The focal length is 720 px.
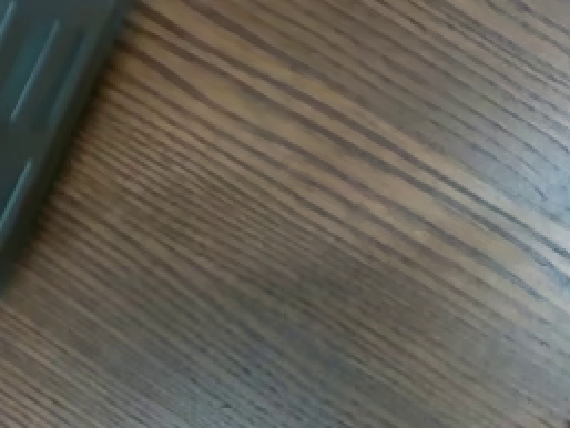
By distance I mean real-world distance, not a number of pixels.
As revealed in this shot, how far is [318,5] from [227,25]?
1.14 inches

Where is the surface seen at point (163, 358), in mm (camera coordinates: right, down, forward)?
(-39, 47, 238)

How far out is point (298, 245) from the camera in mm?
228

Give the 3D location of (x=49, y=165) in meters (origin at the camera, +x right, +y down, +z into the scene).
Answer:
(-0.072, -0.015, 0.233)

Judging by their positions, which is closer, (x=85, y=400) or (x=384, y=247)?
(x=384, y=247)

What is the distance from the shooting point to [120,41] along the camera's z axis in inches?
9.23

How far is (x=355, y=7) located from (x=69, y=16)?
0.272 ft

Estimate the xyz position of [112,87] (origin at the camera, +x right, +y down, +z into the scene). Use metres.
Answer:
(-0.054, -0.040, 0.236)

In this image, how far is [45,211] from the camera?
243 millimetres

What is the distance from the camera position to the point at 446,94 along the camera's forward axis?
0.713 feet

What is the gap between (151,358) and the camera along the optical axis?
0.239 meters

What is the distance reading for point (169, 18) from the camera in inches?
9.11

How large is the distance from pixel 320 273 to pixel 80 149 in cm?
8.7

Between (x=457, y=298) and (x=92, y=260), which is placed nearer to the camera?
(x=457, y=298)

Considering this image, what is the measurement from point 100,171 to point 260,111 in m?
0.055

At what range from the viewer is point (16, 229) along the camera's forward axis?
0.235 metres

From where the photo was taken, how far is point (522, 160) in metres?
0.214

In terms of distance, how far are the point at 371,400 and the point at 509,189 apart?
7.9 cm

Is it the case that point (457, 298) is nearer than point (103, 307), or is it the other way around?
point (457, 298)

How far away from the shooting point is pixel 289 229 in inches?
8.99

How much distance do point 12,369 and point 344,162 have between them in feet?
0.429
